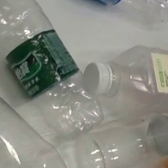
Pixel (81, 105) lies at roughly 38.6 centimetres from the camera.
Pixel (39, 126) lies at roughly 39.2 centimetres from the camera.
Pixel (130, 117) lies at roughly 45.4 centimetres from the camera.
Pixel (143, 105) lies at roughly 41.0 centimetres from the camera.
